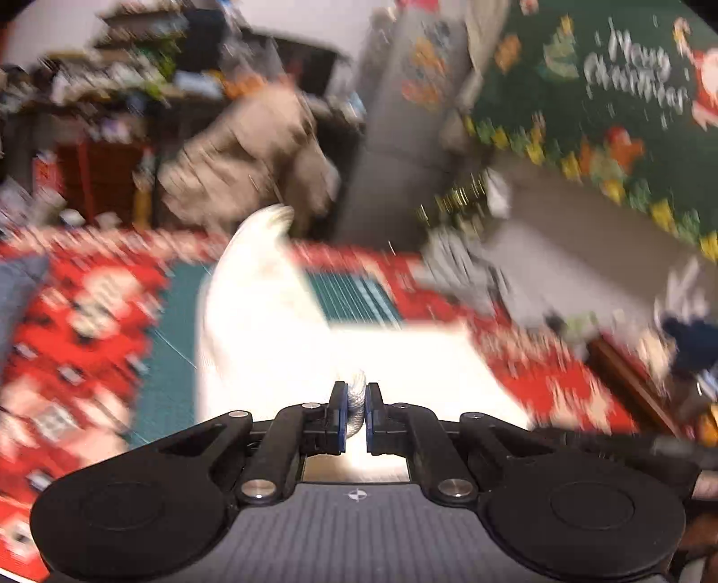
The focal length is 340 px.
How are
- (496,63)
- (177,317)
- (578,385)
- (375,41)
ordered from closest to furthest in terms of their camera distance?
(177,317) < (578,385) < (496,63) < (375,41)

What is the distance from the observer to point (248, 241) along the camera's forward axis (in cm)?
22.5

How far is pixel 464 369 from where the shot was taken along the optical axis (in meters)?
0.332

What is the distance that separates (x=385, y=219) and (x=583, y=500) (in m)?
1.753

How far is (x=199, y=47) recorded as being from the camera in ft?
3.458

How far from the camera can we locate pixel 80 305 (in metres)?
0.260

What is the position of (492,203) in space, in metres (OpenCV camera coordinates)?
(0.587, -0.480, 1.325)

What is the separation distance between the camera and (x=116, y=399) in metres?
0.201

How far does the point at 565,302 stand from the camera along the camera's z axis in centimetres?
109.4

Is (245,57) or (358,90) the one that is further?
(358,90)

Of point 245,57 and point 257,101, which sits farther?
point 245,57

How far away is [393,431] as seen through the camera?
0.332 feet

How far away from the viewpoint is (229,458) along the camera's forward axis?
7.3cm

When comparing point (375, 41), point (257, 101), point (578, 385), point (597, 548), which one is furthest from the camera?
point (375, 41)

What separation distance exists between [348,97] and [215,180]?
0.970 m

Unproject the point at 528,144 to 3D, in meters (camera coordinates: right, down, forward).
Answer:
(0.650, -0.645, 1.034)

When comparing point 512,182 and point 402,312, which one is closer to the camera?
point 402,312

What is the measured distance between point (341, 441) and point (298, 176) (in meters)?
1.093

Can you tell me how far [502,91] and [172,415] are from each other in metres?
1.541

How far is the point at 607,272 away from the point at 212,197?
1313 millimetres

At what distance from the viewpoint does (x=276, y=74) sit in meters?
1.318

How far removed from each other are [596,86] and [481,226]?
0.882m

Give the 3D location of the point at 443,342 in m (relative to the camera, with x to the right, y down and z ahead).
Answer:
(0.095, 0.032, 0.362)
